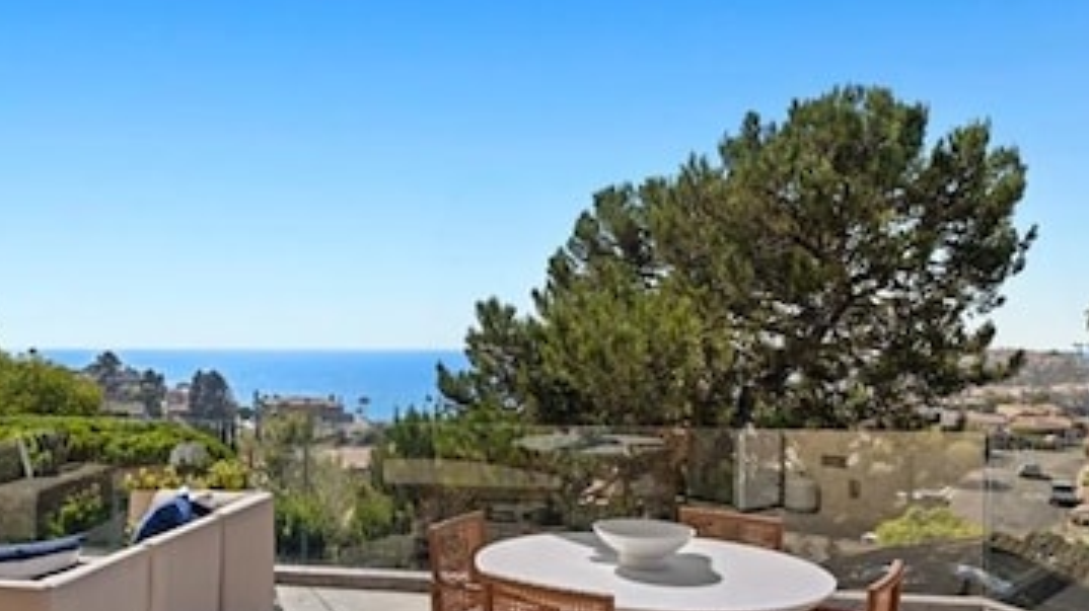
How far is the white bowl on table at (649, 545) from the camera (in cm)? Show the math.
Edge pixels: (595, 536), (695, 536)
True size ≈ 35.7 cm
Apparent size = 695 − 595 = 100 px
Focal length ≈ 900 px
Depth = focal length × true size ÷ apparent size = 900 × 35.7 ÷ 100 = 321.3 cm
